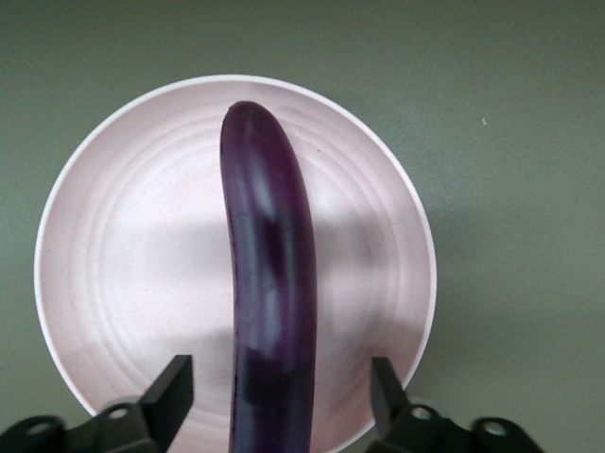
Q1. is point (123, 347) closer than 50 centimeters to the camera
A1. Yep.

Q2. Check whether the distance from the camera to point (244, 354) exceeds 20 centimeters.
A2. Nope.

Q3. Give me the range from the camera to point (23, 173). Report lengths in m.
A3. Looks like 0.206 meters.

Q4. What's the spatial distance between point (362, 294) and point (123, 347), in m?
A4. Estimated: 0.131 meters.

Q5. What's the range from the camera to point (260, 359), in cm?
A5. 14.7 centimeters from the camera.

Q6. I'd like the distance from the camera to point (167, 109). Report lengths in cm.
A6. Somewhere near 18.1 centimeters.

